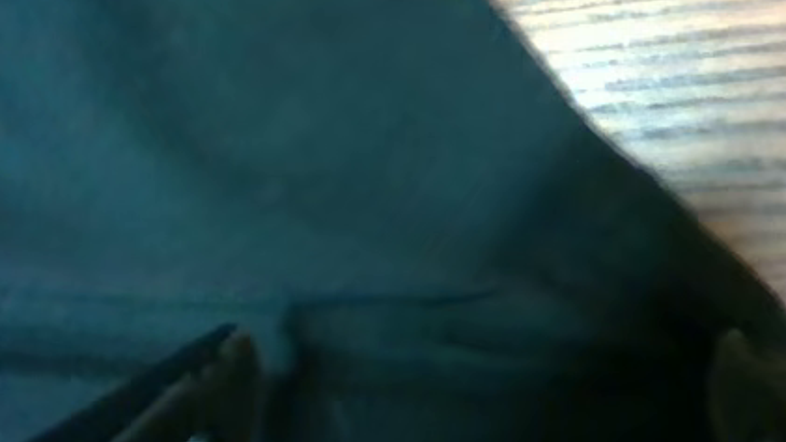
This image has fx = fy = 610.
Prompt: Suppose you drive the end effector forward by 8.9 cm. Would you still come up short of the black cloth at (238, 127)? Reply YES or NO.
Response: NO

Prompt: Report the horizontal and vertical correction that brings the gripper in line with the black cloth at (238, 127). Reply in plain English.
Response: In the plane normal to the approach direction, the tool must move to align with the black cloth at (238, 127) by 4.9 cm to the left and 2.3 cm up.

